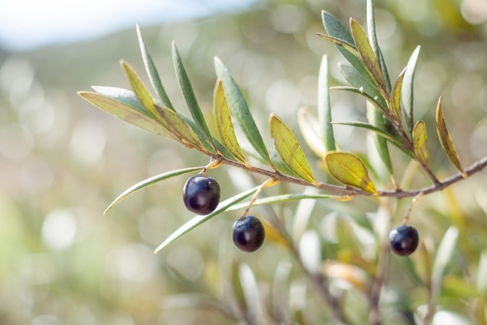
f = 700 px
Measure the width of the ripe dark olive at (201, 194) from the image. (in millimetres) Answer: 12 millimeters
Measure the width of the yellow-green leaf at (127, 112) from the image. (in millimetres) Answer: 8 millimeters
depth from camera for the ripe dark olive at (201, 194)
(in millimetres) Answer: 219 millimeters
